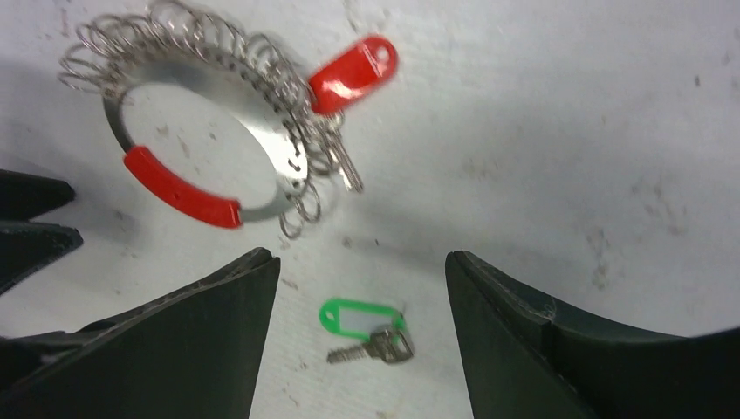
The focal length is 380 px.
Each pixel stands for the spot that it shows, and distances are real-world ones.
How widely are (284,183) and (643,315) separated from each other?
184 millimetres

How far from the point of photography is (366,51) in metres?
0.17

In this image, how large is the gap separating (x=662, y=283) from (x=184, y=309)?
7.51 inches

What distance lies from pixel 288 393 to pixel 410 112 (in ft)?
0.61

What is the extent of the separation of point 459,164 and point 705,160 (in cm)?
9.7

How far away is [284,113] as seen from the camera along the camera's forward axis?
19.3 cm

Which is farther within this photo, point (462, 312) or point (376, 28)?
point (376, 28)

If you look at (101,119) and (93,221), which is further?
(93,221)

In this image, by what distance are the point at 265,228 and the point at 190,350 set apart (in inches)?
5.44

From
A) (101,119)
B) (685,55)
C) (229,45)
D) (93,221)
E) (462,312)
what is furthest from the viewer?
(93,221)

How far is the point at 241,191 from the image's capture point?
0.692 feet

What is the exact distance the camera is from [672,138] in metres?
0.15

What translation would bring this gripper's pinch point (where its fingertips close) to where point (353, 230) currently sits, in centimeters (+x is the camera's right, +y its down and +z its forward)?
(-0.4, -0.7, 4.9)

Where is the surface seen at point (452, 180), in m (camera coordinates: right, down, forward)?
(0.040, -0.014, 0.179)

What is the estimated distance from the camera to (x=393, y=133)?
0.595 feet

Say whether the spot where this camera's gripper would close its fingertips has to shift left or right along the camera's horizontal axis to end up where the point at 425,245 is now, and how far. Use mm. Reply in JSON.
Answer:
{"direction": "right", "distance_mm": 32}

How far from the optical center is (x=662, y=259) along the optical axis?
0.538 feet

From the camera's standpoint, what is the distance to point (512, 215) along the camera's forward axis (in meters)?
0.18

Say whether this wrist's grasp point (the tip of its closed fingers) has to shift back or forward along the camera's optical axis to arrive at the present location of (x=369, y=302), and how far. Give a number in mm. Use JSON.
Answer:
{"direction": "forward", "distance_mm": 57}

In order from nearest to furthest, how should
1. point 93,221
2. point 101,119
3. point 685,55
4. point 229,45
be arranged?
point 685,55 < point 229,45 < point 101,119 < point 93,221

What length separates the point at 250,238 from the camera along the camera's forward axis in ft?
0.71

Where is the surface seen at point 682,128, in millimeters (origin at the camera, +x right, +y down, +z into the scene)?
(127, -32, 151)

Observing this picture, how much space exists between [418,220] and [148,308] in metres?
0.13

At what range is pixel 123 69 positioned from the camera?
21.2 cm

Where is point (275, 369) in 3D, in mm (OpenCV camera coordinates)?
(-57, 101, 236)

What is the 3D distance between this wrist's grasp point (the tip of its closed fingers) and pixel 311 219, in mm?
62

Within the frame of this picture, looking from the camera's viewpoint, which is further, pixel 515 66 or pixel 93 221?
pixel 93 221
